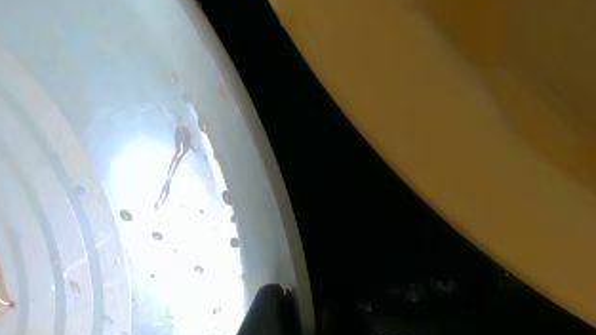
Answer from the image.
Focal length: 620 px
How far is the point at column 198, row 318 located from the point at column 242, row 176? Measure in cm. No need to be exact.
3 cm
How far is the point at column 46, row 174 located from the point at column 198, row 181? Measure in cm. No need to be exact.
3 cm
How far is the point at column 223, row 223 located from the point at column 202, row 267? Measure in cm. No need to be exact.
1 cm
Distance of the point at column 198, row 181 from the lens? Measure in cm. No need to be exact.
9 cm
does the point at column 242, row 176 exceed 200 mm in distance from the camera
no
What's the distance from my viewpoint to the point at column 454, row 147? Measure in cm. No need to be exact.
8 cm
